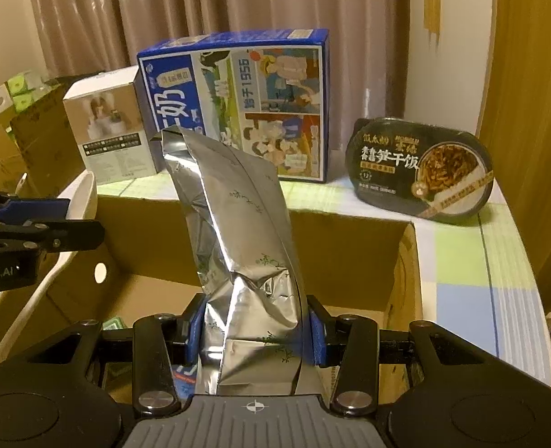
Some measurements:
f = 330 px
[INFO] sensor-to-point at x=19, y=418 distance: 3.9 cm
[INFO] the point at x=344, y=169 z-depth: 53.7 cm
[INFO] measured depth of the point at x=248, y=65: 40.9 cm
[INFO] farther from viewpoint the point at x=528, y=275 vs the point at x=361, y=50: the point at x=361, y=50
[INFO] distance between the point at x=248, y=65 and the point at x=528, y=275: 45.9 cm
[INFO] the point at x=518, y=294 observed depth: 32.5 cm
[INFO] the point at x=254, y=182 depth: 12.9 cm
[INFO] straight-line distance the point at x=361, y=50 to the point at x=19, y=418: 135.2 cm
